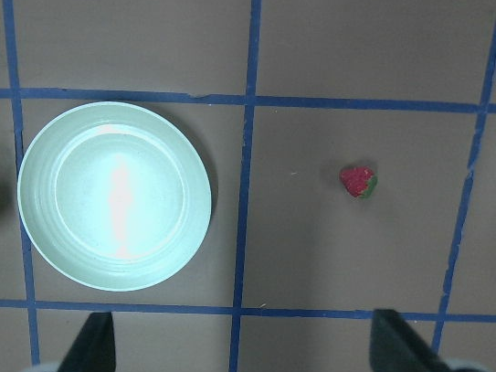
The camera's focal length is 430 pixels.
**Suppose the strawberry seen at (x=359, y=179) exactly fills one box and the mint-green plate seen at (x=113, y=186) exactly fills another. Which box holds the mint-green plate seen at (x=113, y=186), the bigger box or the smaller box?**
The bigger box

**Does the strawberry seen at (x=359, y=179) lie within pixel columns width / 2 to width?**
Yes

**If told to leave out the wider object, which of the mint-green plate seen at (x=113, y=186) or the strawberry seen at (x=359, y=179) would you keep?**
The strawberry

